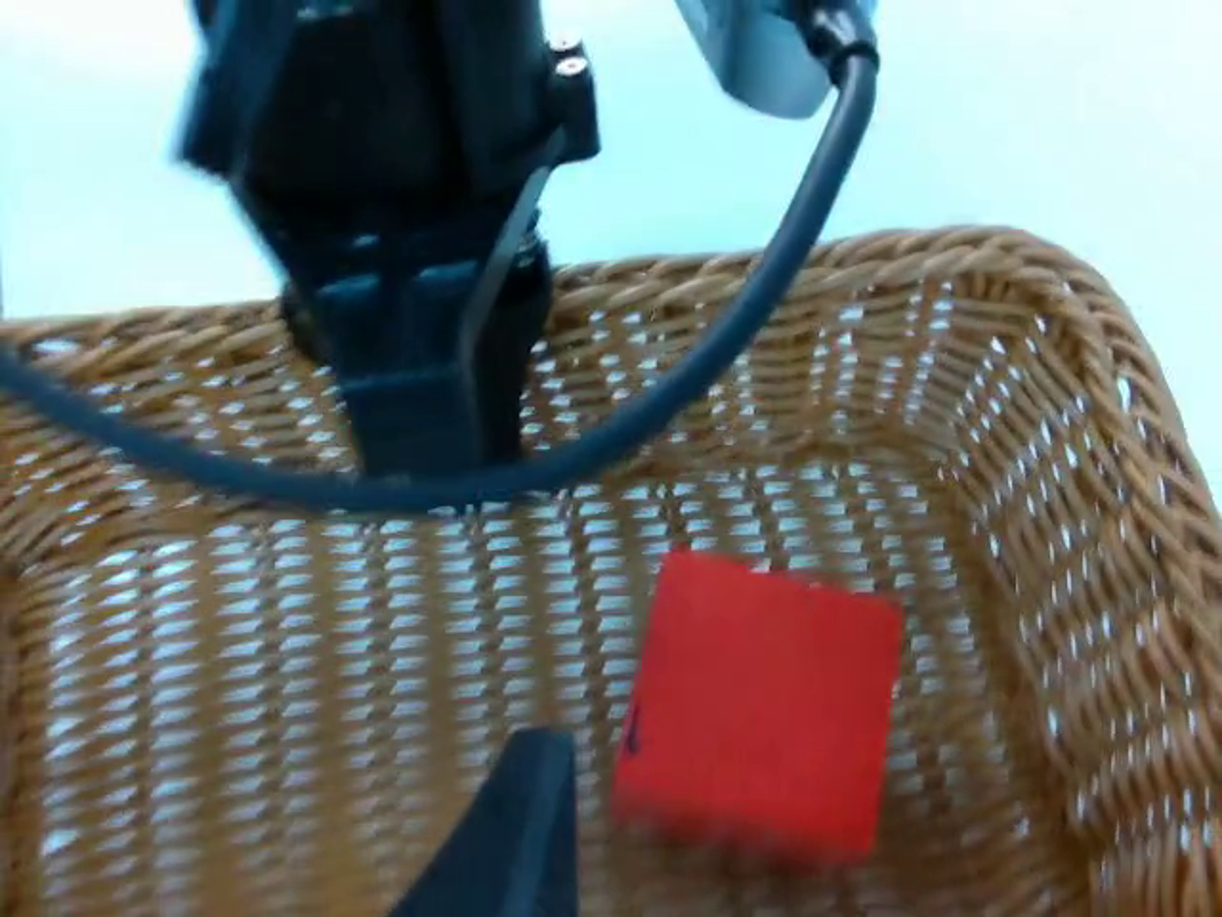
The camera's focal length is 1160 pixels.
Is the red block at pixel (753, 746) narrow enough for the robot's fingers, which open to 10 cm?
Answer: Yes
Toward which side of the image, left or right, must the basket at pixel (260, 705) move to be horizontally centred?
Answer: right
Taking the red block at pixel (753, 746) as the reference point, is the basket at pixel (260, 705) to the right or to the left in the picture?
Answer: left
